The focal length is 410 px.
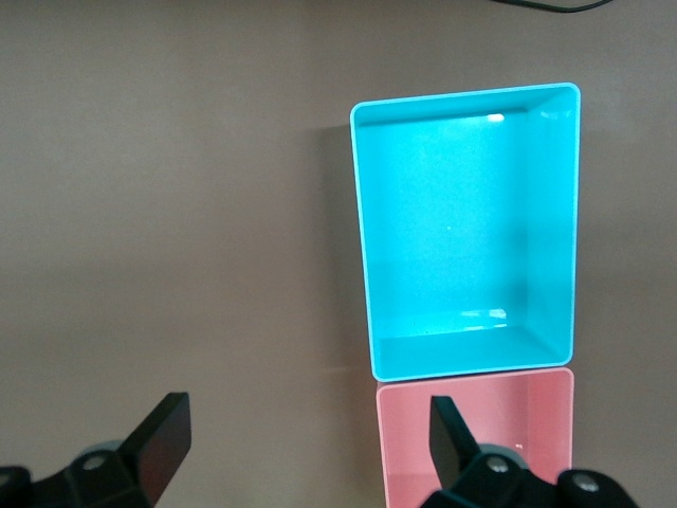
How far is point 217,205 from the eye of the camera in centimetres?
54.3

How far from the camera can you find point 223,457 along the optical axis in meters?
0.621

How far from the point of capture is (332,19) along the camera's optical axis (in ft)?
1.629

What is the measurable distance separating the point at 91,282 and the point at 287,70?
0.391 meters

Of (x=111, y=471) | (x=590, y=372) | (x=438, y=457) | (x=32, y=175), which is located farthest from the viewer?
(x=590, y=372)

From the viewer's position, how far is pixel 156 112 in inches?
20.40

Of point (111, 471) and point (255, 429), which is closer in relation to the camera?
point (111, 471)

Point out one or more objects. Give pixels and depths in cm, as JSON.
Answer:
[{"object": "pink bin", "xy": [528, 422], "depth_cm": 60.7}, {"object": "blue bin", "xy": [464, 212], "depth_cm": 54.5}]

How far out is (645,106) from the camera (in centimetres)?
51.7

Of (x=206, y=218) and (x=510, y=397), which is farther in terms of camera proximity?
(x=510, y=397)

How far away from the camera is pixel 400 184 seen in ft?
1.763

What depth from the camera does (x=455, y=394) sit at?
59.8 cm

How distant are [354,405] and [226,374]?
0.193 meters

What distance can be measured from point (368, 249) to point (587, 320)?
32.9 cm

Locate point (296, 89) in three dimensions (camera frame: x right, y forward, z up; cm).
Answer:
(-5.6, 51.3, 20.9)

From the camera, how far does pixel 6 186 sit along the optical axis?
1.761ft

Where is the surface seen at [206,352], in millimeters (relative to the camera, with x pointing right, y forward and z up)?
(-193, 586, -139)

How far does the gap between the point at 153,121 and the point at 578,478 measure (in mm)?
564
